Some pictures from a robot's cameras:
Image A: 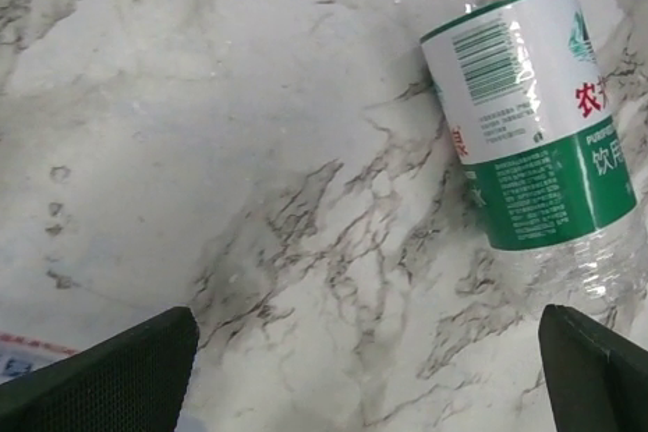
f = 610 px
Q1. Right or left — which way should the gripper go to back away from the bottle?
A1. left

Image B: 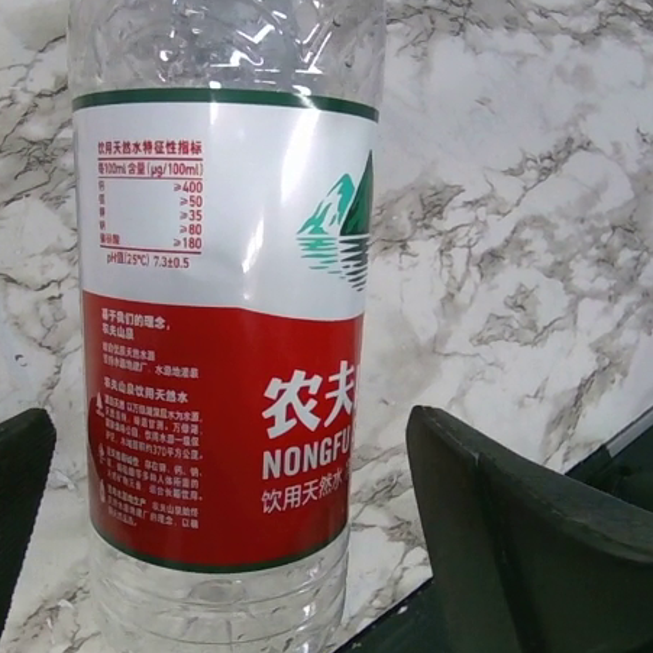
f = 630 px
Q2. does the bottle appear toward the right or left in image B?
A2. left

